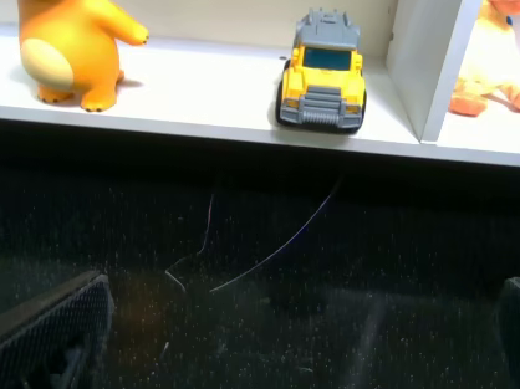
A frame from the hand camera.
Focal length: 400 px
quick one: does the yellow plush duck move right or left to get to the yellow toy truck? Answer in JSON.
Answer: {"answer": "left"}
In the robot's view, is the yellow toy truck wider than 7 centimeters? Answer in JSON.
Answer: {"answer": false}
